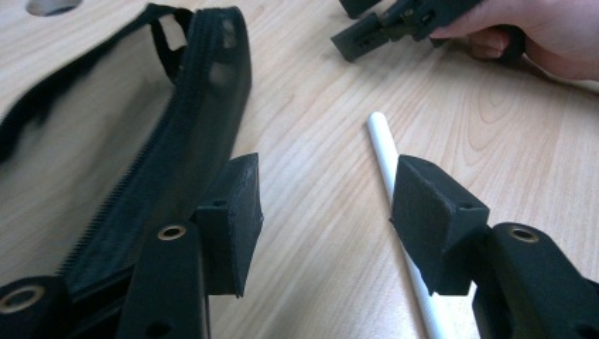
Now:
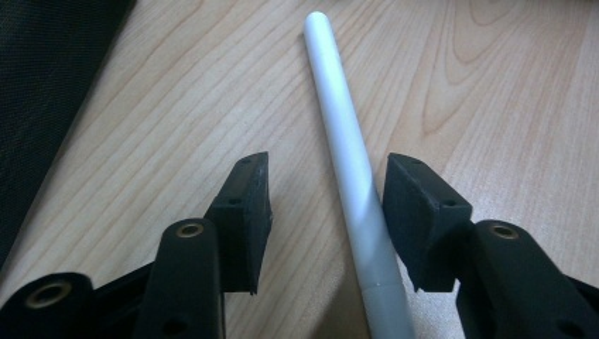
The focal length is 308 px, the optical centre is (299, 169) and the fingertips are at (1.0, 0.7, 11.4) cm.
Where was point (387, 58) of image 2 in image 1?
[424, 144]
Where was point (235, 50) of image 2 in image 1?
[320, 132]
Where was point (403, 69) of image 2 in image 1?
[435, 153]
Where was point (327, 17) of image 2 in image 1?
[383, 114]
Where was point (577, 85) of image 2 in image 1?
[554, 170]
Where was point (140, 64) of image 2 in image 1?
[256, 139]
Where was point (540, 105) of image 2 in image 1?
[529, 182]
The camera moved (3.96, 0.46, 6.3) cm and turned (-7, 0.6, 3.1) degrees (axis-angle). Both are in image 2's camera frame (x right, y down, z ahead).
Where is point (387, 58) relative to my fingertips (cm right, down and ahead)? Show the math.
Match in image 1: (424, 144)
Lens distortion: small
With the camera's turn undone = (424, 144) rotated by (7, -0.6, -3.1) degrees = (420, 99)
Parallax in y = 99 - 58 = 41 px
Pixels from centre = 99 - 169 = -70 px
Depth = (focal length * move down - pixels from centre * move ahead) / parallax = (308 * 0.46 - (-70) * 6.3) / 41 = (141.68 - (-441)) / 41 = 582.68 / 41 = 14.2 cm
Right of the camera = (x - centre x) * depth / focal length = (387 - 299) * 14.2 / 308 = 4.1 cm
Down from the camera = (y - centre y) * depth / focal length = (58 - 169) * 14.2 / 308 = -5.1 cm
Offset = (right, down, depth) - fingertips = (4.1, -5.1, 14.2) - (1.0, 0.7, 11.4) = (3.1, -5.8, 2.8) cm
Between the fingers? no
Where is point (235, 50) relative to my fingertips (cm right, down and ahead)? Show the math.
Match in image 1: (320, 132)
Lens distortion: small
With the camera's turn undone = (320, 132) rotated by (7, -0.6, -3.1) degrees = (314, 92)
Parallax in x = 314 - 235 = 79 px
Pixels from centre = 314 - 299 = 15 px
Depth = (focal length * move right - pixels from centre * move ahead) / parallax = (308 * 3.96 - 15 * 6.3) / 79 = (1219.68 - 94.5) / 79 = 1125.18 / 79 = 14.2 cm
Right of the camera = (x - centre x) * depth / focal length = (235 - 299) * 14.2 / 308 = -3.0 cm
Down from the camera = (y - centre y) * depth / focal length = (50 - 169) * 14.2 / 308 = -5.5 cm
Offset = (right, down, depth) - fingertips = (-3.0, -5.5, 14.2) - (1.0, 0.7, 11.4) = (-4.0, -6.2, 2.8) cm
Between the fingers? no
